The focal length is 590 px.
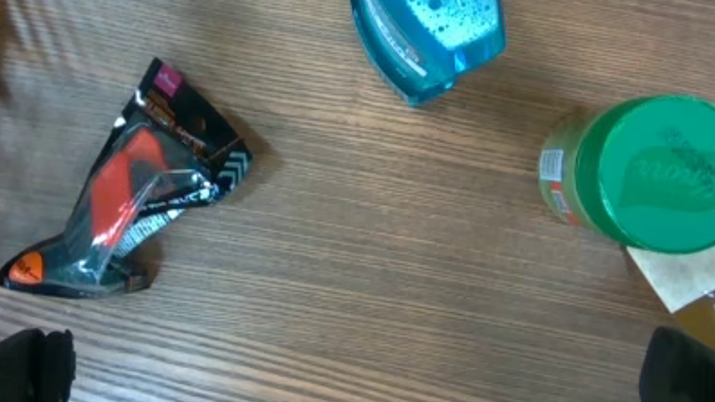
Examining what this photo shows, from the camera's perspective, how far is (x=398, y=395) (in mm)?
329

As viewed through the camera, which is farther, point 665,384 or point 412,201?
point 412,201

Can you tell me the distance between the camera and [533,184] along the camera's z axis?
0.32 m

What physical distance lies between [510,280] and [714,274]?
0.11m

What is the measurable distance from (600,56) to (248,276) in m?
0.23

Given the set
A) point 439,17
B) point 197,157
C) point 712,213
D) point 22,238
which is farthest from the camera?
point 22,238

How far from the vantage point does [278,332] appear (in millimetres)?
327

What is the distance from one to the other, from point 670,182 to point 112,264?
26.1 cm

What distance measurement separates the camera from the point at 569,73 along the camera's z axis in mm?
317

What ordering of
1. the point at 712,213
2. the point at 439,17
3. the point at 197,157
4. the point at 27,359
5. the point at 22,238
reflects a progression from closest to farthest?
1. the point at 27,359
2. the point at 439,17
3. the point at 712,213
4. the point at 197,157
5. the point at 22,238

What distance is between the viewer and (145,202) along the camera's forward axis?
29.5 cm

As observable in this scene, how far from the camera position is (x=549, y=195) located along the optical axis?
0.30 metres

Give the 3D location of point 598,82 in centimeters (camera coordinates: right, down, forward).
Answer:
(13.2, -6.6, 31.7)

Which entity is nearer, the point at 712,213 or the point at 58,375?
the point at 58,375

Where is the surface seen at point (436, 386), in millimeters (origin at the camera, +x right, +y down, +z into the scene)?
(43, 101, 329)

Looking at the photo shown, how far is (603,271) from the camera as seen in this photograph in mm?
324

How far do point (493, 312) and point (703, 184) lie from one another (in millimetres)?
129

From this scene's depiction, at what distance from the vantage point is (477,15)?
0.18 metres

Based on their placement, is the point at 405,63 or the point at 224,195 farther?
the point at 224,195

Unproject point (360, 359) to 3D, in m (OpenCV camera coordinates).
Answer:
(0.001, 0.086, 0.328)

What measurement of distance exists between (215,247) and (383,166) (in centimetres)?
10.2

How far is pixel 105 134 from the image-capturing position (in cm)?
31.9

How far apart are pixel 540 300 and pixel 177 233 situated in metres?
0.20
